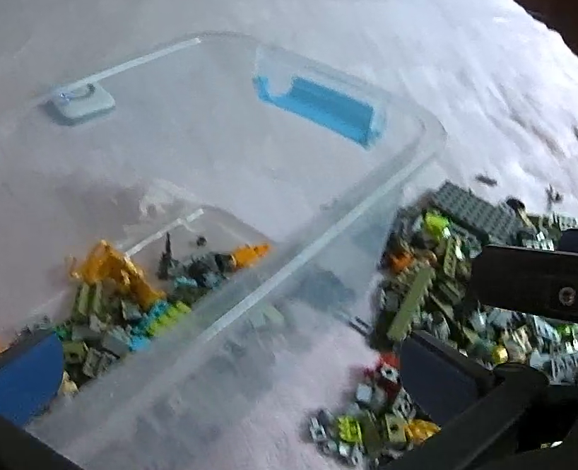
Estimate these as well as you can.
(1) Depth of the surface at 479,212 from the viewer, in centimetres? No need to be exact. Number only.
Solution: 43
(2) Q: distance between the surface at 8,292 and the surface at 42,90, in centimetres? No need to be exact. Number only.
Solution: 33
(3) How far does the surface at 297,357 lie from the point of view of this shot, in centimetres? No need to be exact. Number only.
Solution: 31
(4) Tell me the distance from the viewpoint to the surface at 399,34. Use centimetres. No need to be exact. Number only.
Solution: 79
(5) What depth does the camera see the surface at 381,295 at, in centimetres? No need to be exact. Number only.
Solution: 36
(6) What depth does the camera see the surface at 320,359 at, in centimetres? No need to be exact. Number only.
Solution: 32
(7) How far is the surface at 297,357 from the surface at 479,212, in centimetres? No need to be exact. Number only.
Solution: 21
